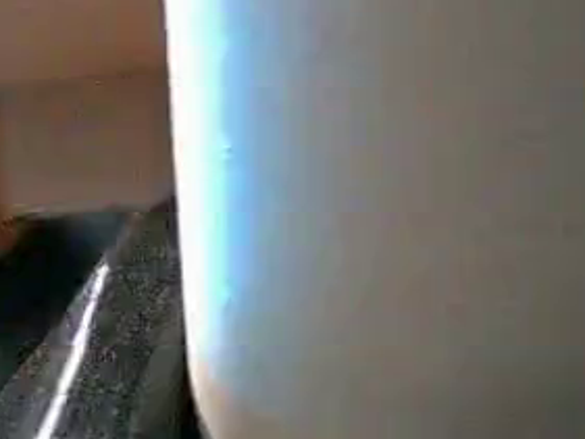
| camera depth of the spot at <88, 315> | 7.6cm |
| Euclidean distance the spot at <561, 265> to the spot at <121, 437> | 3.7cm |
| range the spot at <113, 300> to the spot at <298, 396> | 2.2cm |
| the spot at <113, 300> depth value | 7.7cm |
